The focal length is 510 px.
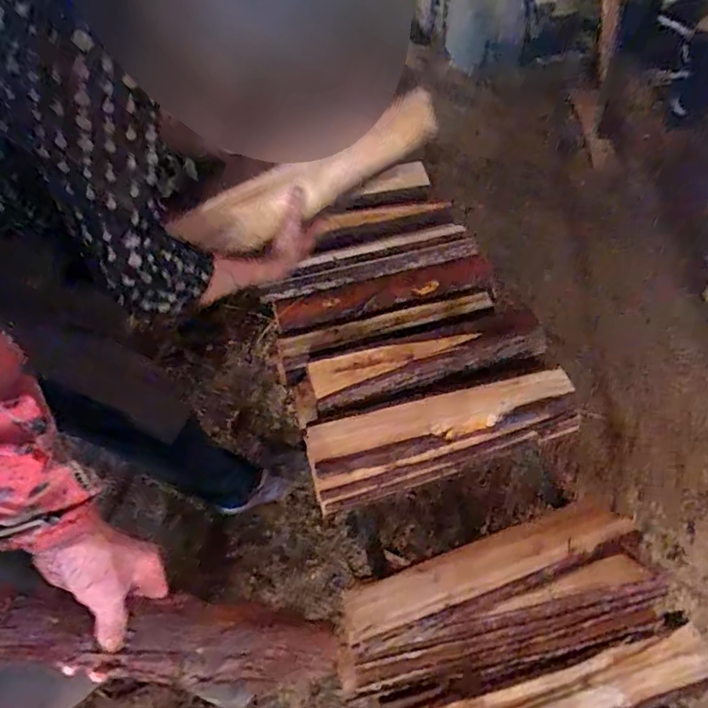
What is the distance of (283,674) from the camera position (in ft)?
3.20

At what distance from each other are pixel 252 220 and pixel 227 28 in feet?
2.30

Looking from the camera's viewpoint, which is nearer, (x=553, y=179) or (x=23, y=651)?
(x=23, y=651)

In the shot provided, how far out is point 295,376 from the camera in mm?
1134

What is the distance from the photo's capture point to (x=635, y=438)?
127.4 centimetres

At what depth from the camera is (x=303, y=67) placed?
122.2cm

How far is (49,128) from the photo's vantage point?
46.3 centimetres

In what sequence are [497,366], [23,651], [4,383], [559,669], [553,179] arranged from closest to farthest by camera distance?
[4,383]
[23,651]
[559,669]
[497,366]
[553,179]

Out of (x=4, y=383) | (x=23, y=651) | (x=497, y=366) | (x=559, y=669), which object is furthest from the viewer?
(x=497, y=366)

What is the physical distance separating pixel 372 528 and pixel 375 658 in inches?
14.95

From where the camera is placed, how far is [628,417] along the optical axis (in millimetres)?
1315

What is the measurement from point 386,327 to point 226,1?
78.7 cm

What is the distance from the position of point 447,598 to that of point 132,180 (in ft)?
2.37

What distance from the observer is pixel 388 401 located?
3.320 ft

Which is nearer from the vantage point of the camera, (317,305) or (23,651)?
(23,651)

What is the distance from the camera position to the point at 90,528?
1.453 feet

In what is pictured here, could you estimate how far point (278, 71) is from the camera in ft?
4.00

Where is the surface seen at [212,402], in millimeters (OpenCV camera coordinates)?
(-362, 125, 1329)

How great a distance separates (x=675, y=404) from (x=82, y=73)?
1.38 m

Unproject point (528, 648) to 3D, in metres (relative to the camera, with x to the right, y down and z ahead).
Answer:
(0.260, 0.436, 0.756)

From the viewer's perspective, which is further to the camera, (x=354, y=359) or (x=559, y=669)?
(x=354, y=359)

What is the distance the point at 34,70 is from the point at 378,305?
2.903 ft

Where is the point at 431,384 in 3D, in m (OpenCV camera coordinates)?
(0.159, 0.063, 1.047)
